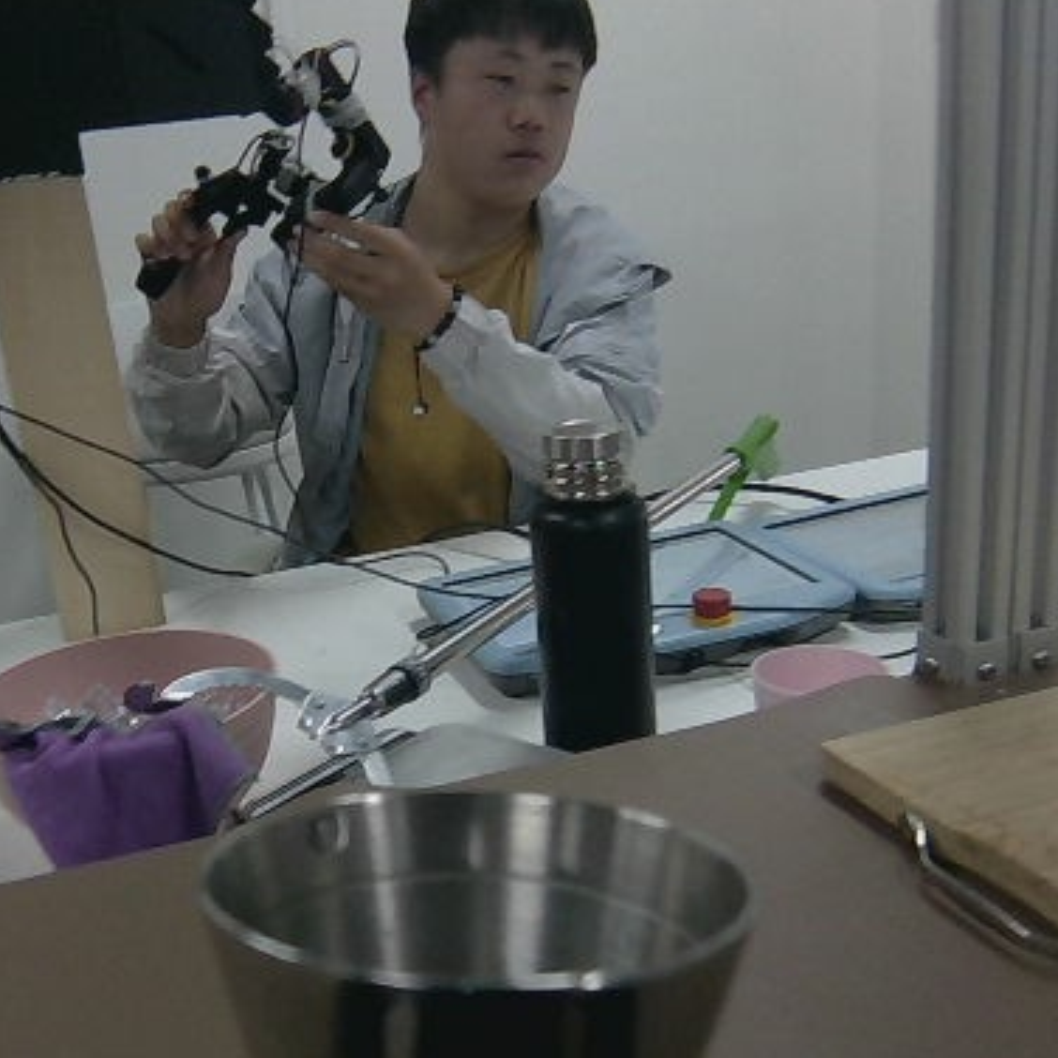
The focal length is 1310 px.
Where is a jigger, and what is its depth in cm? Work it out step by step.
Location: (538, 1017)
Opposite edges: (246, 1041), (704, 1041)
Span in the image = 704 - 246 = 458 px
Real span ≈ 5.1 cm
Distance from the camera = focal length × real span / span in the image = 1310 × 5.1 / 458 = 14.6 cm
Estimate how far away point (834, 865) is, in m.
0.524
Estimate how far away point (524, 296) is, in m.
1.481
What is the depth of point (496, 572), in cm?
113.0
